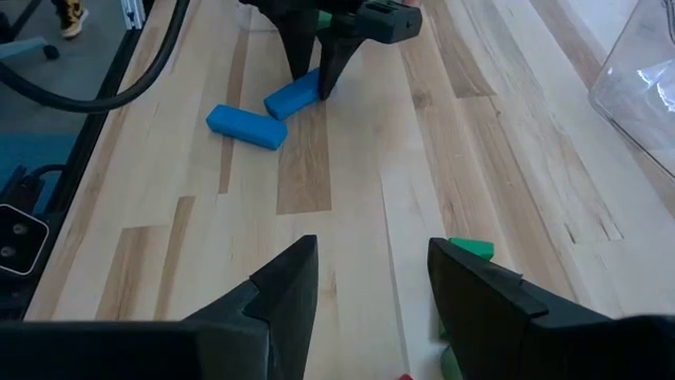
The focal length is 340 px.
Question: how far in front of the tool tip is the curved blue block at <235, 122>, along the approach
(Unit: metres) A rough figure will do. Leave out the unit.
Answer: 0.23

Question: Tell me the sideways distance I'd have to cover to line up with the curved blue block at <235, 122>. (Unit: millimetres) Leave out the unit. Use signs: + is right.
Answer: -113

